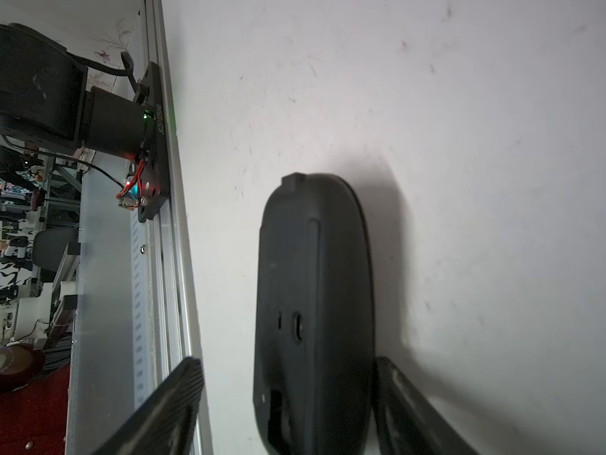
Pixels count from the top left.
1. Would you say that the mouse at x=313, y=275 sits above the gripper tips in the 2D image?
yes
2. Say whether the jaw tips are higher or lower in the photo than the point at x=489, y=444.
higher
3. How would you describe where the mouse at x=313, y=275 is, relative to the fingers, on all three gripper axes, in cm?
right by 1.0 centimetres, then up by 3.6 centimetres, then forward by 0.7 centimetres
